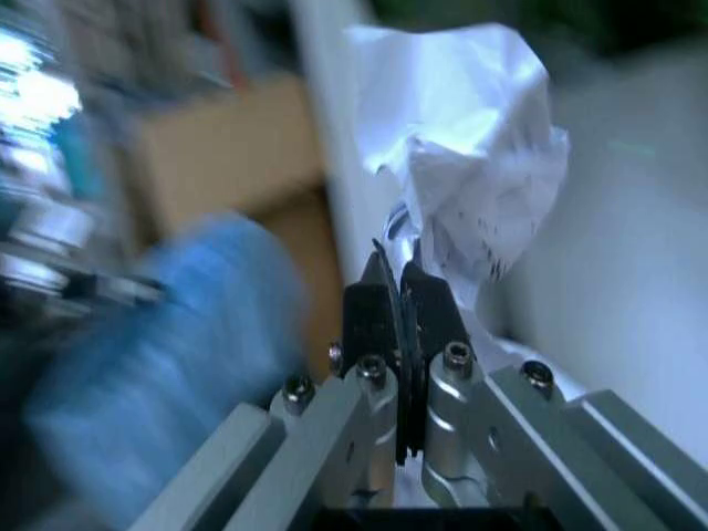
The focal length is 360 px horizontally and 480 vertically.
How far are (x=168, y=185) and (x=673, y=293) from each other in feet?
2.148

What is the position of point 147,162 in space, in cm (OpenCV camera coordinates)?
(-34.0, -13.4, 59.5)

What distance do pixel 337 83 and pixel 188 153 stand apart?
0.274 m

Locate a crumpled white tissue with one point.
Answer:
(459, 145)

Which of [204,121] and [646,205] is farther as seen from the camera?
[204,121]

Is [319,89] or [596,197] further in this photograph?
[319,89]

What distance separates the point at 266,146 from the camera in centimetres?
66.6

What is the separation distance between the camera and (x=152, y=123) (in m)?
0.600

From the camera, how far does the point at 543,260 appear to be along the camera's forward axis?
418 millimetres

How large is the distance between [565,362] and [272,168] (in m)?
0.516

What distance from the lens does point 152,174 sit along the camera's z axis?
0.595m

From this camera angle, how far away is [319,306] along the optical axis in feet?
2.532

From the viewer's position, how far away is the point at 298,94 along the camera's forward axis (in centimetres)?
70.9

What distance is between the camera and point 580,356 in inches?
15.86

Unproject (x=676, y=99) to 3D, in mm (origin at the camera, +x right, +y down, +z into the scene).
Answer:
(245, -96, 268)

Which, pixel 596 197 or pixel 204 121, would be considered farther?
pixel 204 121

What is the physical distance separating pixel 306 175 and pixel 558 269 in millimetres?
444

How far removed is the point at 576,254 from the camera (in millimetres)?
367
